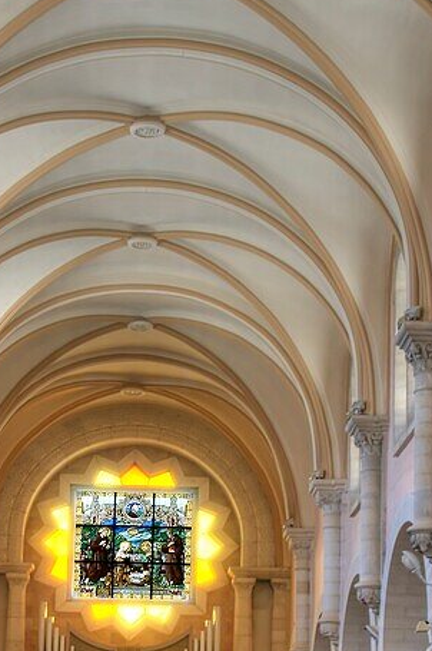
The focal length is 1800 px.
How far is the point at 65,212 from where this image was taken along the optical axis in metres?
31.1

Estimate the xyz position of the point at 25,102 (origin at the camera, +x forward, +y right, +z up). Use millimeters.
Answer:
(25978, -2746, 3206)

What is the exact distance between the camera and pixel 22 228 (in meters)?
30.9

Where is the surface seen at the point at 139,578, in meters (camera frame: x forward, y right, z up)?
(42.07, -1.79, -5.93)

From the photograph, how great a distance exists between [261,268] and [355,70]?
393 inches

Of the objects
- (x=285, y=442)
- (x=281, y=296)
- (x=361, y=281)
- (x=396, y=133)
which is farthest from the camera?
(x=285, y=442)

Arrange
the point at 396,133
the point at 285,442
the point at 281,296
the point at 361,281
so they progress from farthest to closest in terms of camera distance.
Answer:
the point at 285,442 > the point at 281,296 > the point at 361,281 > the point at 396,133

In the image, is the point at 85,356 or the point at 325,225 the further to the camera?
the point at 85,356

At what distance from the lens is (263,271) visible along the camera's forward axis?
32571mm

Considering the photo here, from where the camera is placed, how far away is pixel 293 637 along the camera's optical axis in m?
36.9

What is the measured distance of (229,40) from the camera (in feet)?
80.6

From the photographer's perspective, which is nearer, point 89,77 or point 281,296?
point 89,77

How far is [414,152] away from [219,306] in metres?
12.2

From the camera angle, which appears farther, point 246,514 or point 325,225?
point 246,514

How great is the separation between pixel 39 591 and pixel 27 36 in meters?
20.6

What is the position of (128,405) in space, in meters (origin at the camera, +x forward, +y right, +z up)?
(43.34, -2.11, -1.93)

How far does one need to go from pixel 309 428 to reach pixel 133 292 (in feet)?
14.6

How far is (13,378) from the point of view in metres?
38.5

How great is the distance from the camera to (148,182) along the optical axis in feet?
97.5

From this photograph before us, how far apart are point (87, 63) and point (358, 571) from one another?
8.53m

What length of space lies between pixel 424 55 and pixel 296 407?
16.0 metres

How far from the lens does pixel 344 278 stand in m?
28.0

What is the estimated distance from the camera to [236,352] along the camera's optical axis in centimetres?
3853
